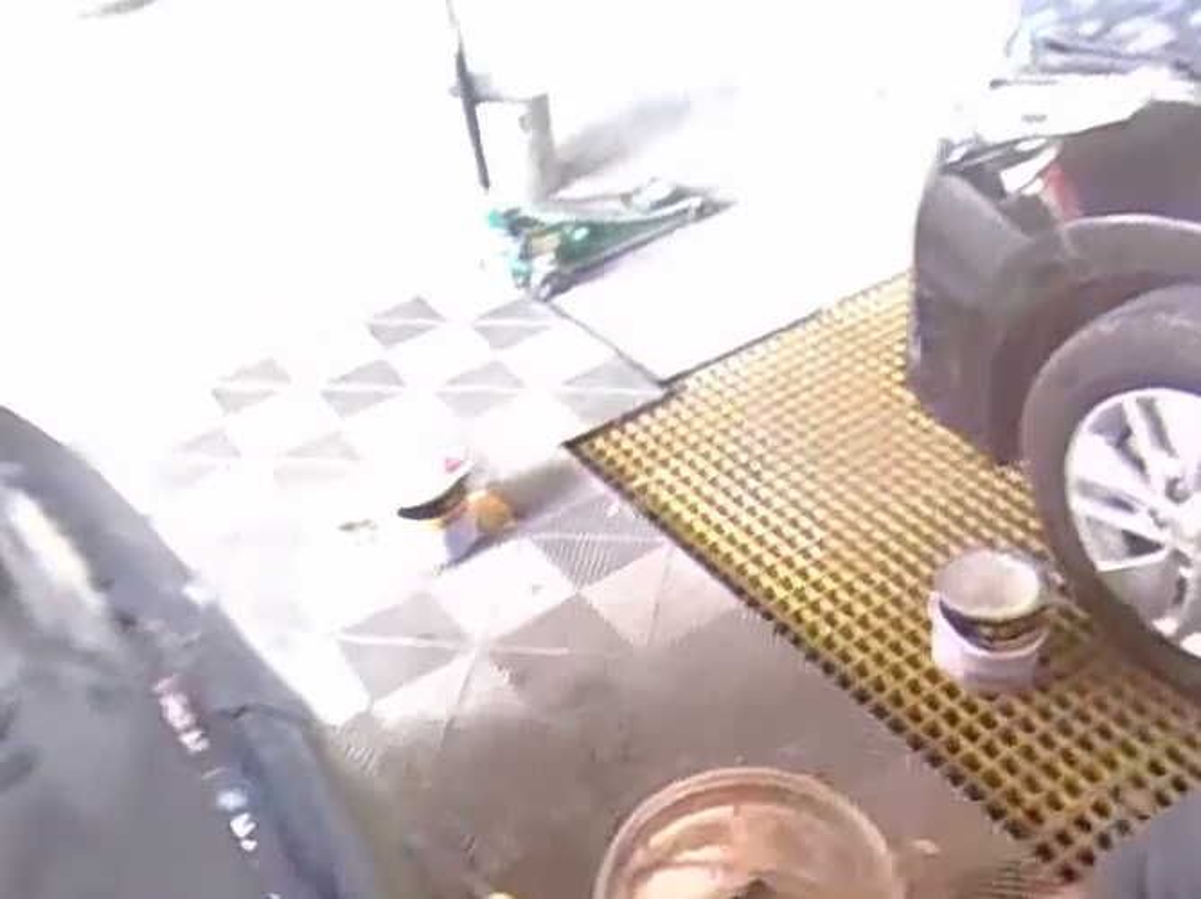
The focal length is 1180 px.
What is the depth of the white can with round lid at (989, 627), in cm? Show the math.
Opposite edges: (989, 547), (989, 690)
True size ~ 20.6 cm
Size in pixels = 690 - 547 = 143 px
Depth = focal length * true size / size in pixels = 1180 * 20.6 / 143 = 170.0 cm
